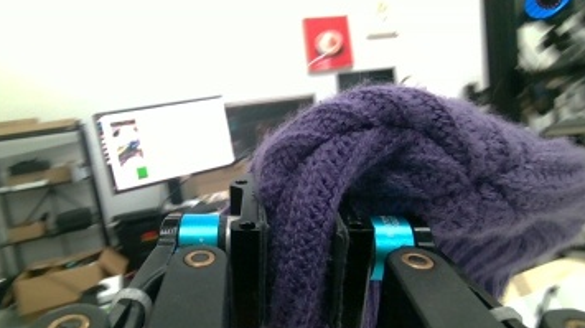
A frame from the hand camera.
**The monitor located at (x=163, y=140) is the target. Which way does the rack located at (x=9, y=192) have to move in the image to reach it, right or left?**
Right

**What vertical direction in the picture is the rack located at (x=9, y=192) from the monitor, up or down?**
Down

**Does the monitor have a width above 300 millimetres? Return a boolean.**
True

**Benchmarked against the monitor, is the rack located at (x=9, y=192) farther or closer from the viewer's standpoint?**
Farther

